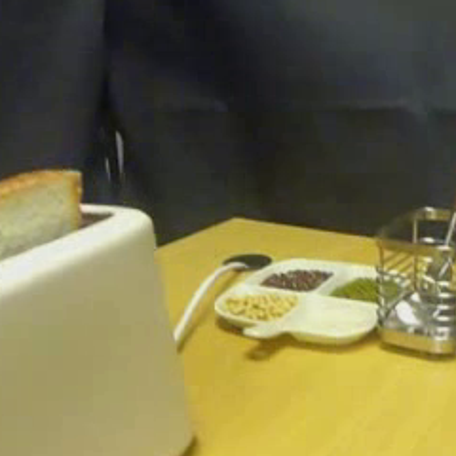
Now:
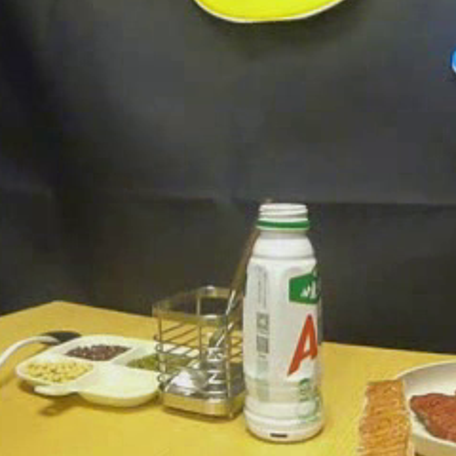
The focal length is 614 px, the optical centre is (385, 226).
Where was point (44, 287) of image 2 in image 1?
[218, 202]
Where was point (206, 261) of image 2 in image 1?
[401, 171]
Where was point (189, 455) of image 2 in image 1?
[420, 403]
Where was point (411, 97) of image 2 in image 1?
out of view
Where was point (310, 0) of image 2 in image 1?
out of view
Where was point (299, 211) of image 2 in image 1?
out of view
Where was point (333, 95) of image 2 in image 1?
out of view
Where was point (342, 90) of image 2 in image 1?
out of view
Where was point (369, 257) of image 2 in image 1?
out of view
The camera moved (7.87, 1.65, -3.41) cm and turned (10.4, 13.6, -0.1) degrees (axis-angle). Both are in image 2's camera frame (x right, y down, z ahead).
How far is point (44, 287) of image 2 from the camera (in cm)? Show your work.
Same point in image 1: (218, 202)
Lens distortion: too large to triangulate
Depth by eye ≈ 85.4 cm
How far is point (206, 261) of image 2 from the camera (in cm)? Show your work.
Same point in image 1: (401, 171)
Lens distortion: too large to triangulate
Depth by eye ≈ 79.6 cm
